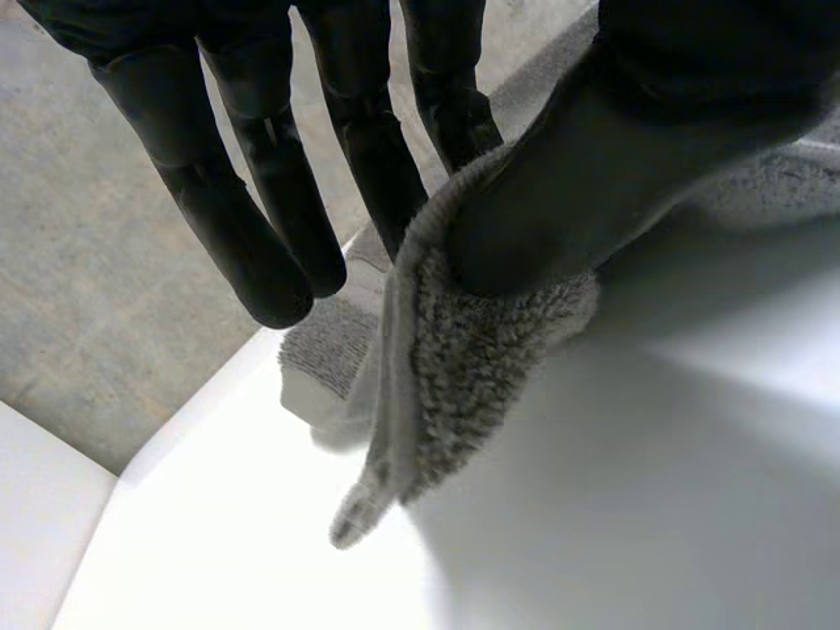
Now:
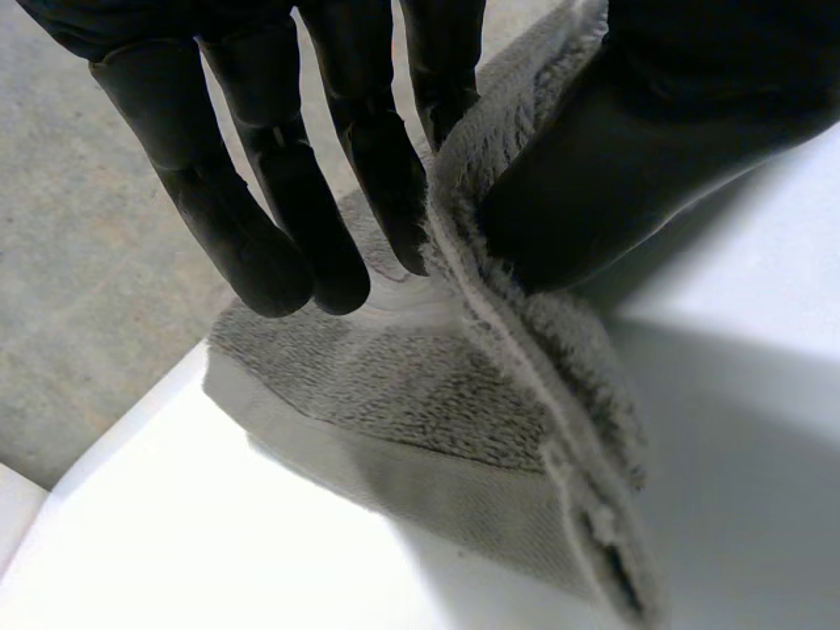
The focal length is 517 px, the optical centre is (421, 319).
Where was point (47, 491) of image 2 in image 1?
[117, 477]
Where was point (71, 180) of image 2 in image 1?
[133, 187]
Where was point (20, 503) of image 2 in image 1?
[94, 486]
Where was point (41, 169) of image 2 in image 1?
[107, 178]
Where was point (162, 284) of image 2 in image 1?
[216, 282]
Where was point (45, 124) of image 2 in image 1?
[110, 135]
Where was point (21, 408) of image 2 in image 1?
[92, 400]
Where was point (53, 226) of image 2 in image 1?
[117, 230]
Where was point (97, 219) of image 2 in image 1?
[157, 223]
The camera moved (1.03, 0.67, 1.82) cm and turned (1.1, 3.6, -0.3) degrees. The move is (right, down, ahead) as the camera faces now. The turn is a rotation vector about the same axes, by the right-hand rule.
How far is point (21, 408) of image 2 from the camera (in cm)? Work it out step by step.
Match in image 1: (92, 400)
Lens distortion: small
Without the rotation = (92, 400) rotated by (-1.1, -3.6, 0.3) degrees = (43, 412)
Parallax in x = 43 - 21 = 22 px
Pixels from centre = 43 - 421 = -378 px
Depth = (focal length · move right - pixels from centre · move ahead) / parallax = (517 · 1.03 - (-378) · 1.82) / 22 = (532.51 - (-687.96)) / 22 = 1220.47 / 22 = 55.5 cm
